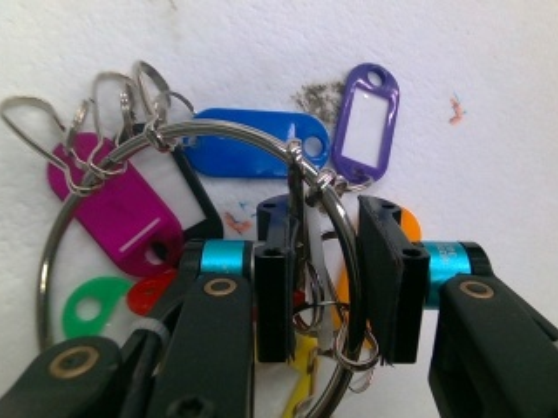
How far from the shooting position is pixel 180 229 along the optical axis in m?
0.116

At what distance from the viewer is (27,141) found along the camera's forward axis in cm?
11.0

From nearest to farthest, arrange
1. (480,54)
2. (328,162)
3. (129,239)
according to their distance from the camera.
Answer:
(129,239)
(328,162)
(480,54)

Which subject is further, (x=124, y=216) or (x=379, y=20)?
(x=379, y=20)

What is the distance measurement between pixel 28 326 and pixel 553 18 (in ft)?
0.782

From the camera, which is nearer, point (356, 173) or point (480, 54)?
point (356, 173)

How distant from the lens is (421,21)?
0.496ft

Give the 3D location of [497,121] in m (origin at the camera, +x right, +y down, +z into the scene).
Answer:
(0.090, -0.036, 0.152)

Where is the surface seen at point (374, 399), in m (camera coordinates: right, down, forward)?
(0.030, 0.059, 0.116)

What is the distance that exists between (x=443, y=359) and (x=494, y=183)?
98 millimetres

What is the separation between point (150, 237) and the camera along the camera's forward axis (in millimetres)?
112

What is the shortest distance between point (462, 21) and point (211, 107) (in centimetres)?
11.4

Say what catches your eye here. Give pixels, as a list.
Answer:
- key ring [197, 128]

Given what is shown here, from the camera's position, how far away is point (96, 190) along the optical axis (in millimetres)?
110

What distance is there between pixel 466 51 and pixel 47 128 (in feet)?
0.518

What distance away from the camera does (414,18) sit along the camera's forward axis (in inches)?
5.93

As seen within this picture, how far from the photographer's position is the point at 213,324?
0.063 meters

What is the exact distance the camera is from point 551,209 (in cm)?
15.2
